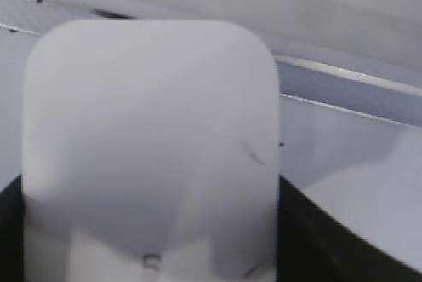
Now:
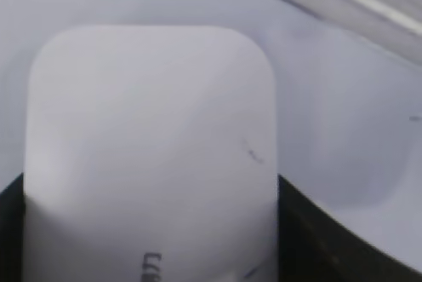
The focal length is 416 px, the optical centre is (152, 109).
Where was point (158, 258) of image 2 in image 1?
moved
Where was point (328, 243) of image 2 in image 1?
on the gripper
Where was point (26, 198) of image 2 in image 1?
on the gripper
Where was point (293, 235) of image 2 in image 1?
on the gripper
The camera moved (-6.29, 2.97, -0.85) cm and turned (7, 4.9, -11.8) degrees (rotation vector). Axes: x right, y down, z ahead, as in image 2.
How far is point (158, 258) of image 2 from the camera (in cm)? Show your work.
Same point in image 1: it moved, so can't triangulate
Estimated depth ≈ 9.7 cm
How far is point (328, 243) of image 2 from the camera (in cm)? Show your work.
Same point in image 1: it moves with the camera, so can't triangulate
Estimated depth ≈ 8.0 cm
